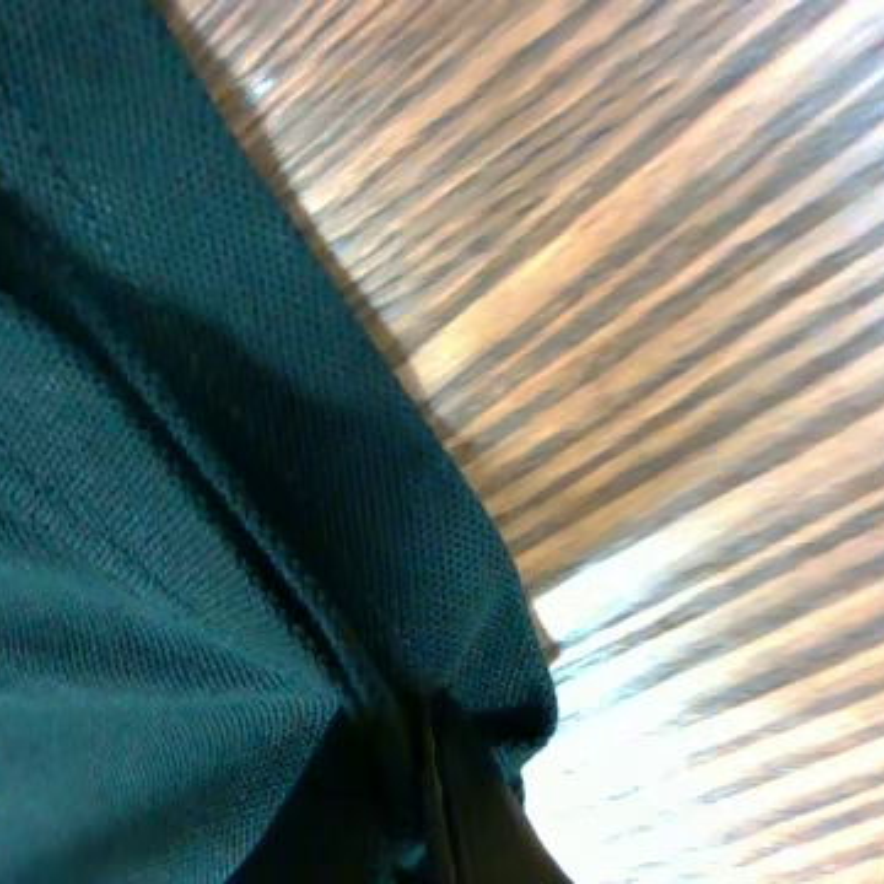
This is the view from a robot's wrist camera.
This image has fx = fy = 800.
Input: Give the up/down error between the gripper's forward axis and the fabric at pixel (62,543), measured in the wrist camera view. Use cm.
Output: 2.3 centimetres up
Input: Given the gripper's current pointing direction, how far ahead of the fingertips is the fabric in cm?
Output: Approximately 0.5 centimetres
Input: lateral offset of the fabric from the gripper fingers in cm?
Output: 3.8 centimetres to the left
